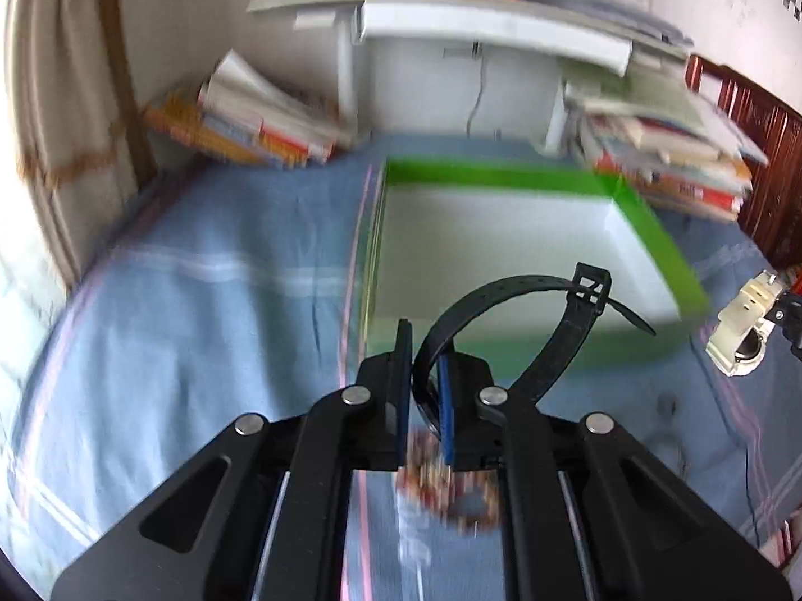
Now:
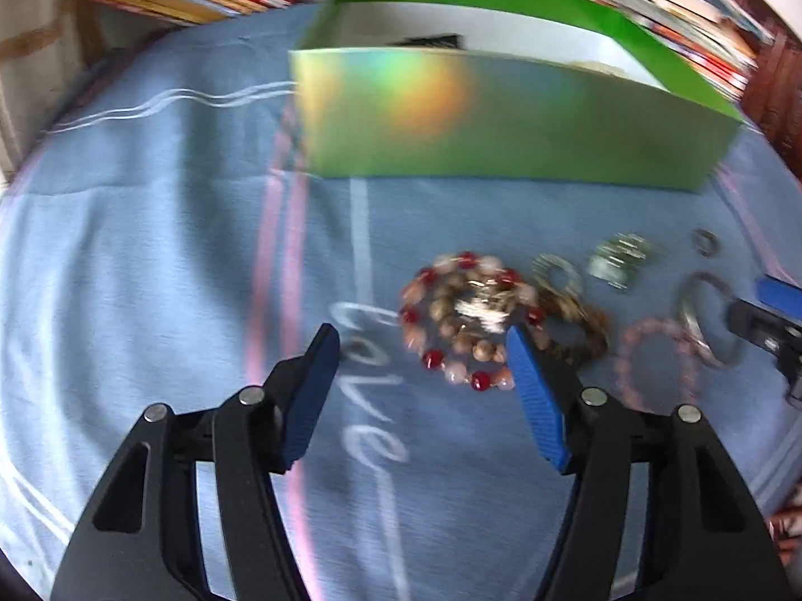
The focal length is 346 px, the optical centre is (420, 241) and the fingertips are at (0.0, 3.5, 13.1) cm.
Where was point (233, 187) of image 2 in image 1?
[311, 381]
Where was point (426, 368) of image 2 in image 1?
[446, 516]
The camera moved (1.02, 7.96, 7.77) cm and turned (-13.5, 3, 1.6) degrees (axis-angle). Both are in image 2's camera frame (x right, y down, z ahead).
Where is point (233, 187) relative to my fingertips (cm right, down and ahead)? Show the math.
Match in image 1: (311, 381)
Lens distortion: too large to triangulate
Estimated depth ≈ 16.9 cm
Right of the camera ≈ -10.3 cm
Down from the camera ≈ -3.0 cm
From the fingertips = (right, down, depth) - fingertips = (-10.3, -3.0, 16.9) - (0.0, 3.5, 13.1) = (-10.3, -6.5, 3.8) cm
Is that point where the fingertips would close? no
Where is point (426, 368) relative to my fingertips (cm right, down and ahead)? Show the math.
Match in image 1: (446, 516)
Lens distortion: too large to triangulate
Estimated depth ≈ 12.5 cm
Right of the camera ≈ 0.2 cm
Down from the camera ≈ 4.8 cm
From the fingertips = (right, down, depth) - fingertips = (0.2, 4.8, 12.5) - (0.0, 3.5, 13.1) = (0.2, 1.3, -0.6) cm
Is that point where the fingertips would close? maybe
